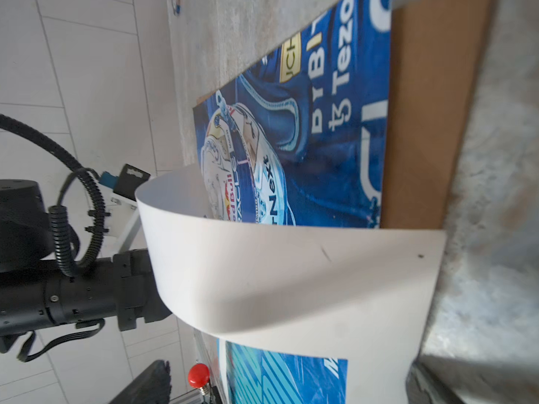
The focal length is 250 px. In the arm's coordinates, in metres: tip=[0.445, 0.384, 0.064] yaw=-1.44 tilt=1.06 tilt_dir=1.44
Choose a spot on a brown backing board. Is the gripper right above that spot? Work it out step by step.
Brown backing board: at (423, 130)
Where the gripper would land: (320, 360)
Offset right in the image ≈ 0.020 m
Offset up in the image ≈ 0.083 m
Image right, in the arm's axes = (cos(yaw), sin(yaw)) = (cos(-1.44), sin(-1.44)) = (0.130, -0.991)
Image up, in the arm's axes = (-sin(yaw), cos(yaw)) = (0.991, 0.130)
Move = offset right × image right + offset up × image up = 0.020 × (0.130, -0.991) + 0.083 × (0.991, 0.130) = (0.085, -0.009) m
Target = tip + move = (0.445, 0.384) + (0.085, -0.009) = (0.530, 0.375) m
Distance to move = √(0.085² + (-0.009)²) = 0.085 m
Lined up (within 0.02 m)? 0.085 ≥ 0.02, so no
